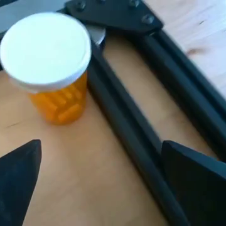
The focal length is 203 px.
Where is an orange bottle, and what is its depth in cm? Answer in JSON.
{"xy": [49, 66], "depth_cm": 9.5}
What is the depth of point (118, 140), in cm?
14.7
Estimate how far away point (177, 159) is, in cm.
9.6
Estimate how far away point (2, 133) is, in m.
0.152
